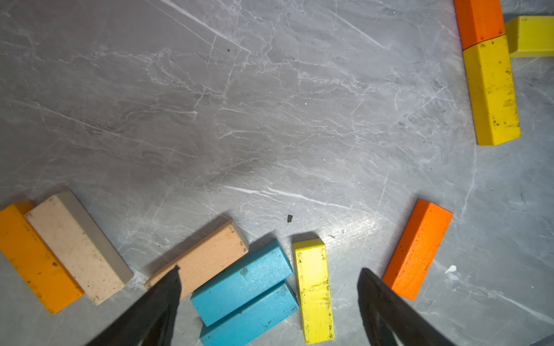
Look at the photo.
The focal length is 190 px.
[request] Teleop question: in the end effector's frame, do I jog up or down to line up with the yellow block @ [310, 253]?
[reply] down
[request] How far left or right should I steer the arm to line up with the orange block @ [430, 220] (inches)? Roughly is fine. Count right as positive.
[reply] 6
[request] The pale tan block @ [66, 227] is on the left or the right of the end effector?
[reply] left
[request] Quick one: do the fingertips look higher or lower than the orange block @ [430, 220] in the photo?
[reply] lower
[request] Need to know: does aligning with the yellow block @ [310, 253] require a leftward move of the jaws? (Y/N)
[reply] N
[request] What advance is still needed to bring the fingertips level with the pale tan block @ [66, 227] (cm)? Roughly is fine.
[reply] 6
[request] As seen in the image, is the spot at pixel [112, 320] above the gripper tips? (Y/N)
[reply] N
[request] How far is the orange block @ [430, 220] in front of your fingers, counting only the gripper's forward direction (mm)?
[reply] 82
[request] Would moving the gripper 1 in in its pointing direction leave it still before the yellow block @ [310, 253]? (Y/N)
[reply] Y
